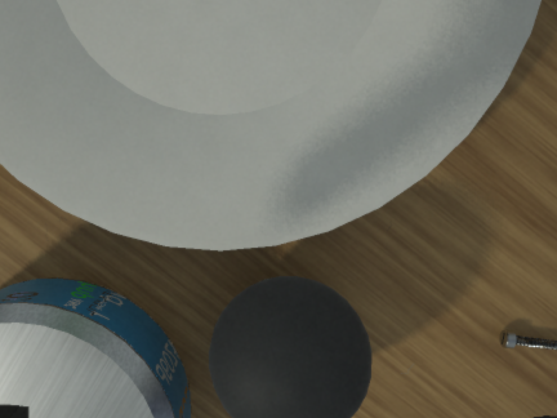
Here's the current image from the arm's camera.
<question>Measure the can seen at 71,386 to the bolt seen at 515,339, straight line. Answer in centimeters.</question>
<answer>approximately 13.2cm</answer>
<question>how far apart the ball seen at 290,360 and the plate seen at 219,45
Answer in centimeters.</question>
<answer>approximately 9.2cm</answer>
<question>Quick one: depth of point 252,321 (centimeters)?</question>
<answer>approximately 13.7cm</answer>
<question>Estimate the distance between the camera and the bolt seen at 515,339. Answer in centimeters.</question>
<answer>approximately 17.4cm</answer>
